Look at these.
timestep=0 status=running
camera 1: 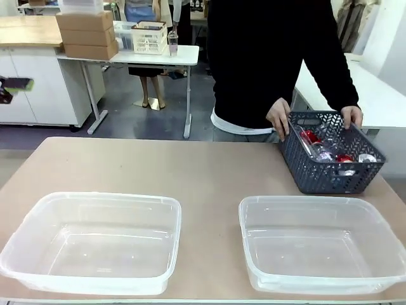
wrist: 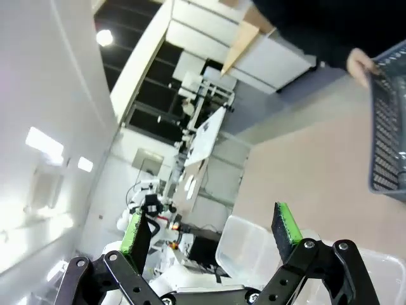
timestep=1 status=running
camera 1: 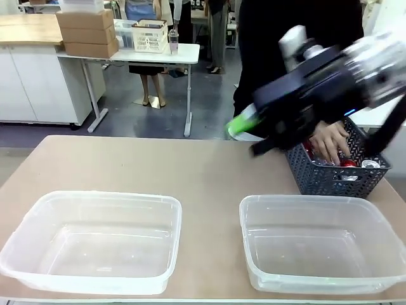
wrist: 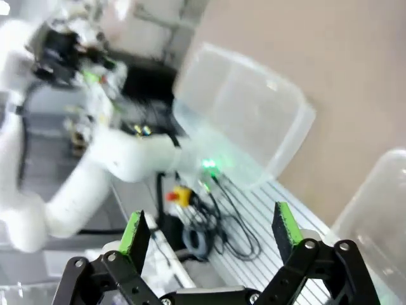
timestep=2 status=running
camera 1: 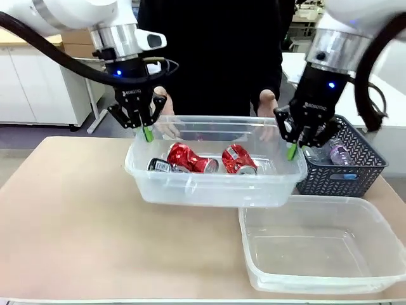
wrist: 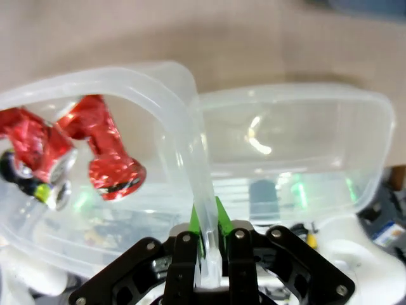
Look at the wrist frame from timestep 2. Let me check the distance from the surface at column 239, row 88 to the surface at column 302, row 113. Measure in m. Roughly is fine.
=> 0.1 meters
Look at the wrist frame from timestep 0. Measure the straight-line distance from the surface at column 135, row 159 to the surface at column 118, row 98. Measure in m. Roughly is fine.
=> 1.4 meters
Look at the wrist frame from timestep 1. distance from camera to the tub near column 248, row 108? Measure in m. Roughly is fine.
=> 0.5 meters
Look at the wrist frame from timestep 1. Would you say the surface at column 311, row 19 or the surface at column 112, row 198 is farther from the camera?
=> the surface at column 112, row 198
